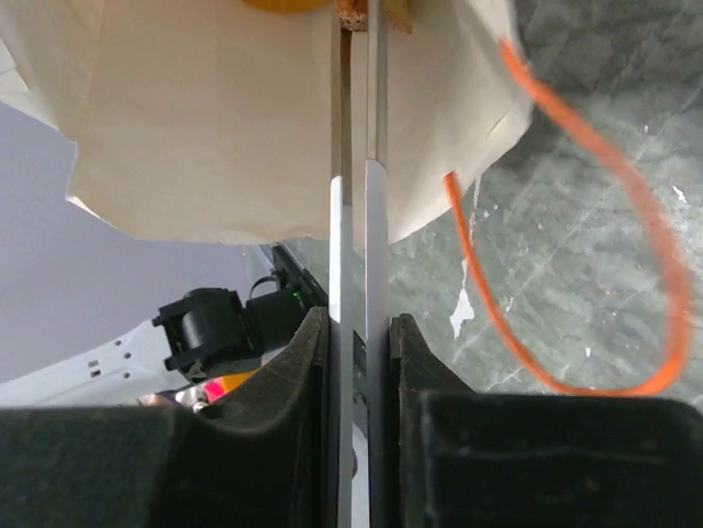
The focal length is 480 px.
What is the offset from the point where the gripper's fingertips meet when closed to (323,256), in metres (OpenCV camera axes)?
(-0.033, -0.025, 0.333)

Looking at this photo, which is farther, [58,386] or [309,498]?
[58,386]

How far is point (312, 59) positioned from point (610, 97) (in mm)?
149

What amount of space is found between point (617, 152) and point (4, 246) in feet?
2.386

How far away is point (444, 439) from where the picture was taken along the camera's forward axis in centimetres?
3.2

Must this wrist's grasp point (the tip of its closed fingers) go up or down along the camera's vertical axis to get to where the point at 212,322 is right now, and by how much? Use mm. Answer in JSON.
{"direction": "down", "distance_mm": 39}

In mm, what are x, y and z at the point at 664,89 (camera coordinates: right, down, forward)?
(99, -55, 143)

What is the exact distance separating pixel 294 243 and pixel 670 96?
1.462 feet

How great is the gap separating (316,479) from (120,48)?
22.5cm

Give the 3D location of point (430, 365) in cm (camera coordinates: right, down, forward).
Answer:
(1.6, 2.1, 9.6)

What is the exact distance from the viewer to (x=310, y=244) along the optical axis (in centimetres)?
50.7

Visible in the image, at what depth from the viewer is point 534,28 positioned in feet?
0.595

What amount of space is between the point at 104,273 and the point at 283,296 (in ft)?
1.152

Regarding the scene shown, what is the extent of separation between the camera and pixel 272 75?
24.3cm

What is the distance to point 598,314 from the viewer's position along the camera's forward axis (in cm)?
19.0

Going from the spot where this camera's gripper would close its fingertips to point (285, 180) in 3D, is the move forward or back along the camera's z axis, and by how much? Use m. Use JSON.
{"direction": "forward", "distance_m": 0.079}

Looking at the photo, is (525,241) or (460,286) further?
(460,286)

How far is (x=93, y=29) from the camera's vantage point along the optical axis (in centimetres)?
22.1

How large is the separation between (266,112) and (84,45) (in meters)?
0.081

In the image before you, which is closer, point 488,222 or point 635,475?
point 635,475

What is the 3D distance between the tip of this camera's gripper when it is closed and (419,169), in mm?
85

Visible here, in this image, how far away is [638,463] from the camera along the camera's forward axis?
0.096ft

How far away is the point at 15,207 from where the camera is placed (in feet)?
2.070

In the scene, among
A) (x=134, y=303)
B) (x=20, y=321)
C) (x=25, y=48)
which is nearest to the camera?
(x=25, y=48)

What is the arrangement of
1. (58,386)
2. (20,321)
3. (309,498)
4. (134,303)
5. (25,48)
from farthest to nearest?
(134,303)
(20,321)
(58,386)
(25,48)
(309,498)

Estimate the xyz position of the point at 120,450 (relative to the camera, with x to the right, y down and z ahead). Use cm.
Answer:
(-1.5, 1.2, 3.3)

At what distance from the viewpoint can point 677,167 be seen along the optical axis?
145 mm
